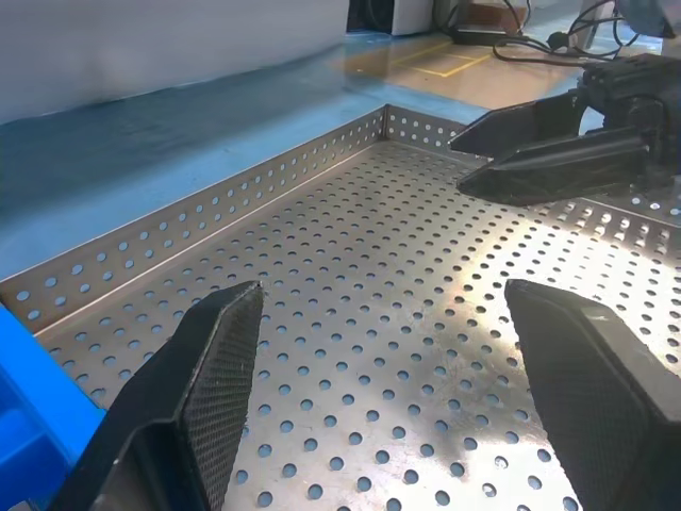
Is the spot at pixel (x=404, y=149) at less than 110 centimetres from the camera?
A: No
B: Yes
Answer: B
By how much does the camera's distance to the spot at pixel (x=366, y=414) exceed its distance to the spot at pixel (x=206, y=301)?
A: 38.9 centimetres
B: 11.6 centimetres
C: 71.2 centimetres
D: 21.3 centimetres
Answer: B
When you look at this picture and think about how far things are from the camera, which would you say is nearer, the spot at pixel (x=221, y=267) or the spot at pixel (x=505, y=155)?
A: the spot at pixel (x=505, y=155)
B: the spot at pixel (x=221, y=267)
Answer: A
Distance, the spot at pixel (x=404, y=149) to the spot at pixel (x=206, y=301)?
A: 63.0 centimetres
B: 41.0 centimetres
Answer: B
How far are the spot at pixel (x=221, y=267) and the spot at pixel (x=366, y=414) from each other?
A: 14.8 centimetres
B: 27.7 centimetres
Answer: A
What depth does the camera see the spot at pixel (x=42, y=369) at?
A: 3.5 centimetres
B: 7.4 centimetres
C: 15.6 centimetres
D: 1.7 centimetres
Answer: C
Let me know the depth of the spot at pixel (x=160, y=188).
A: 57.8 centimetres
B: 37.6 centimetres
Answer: B
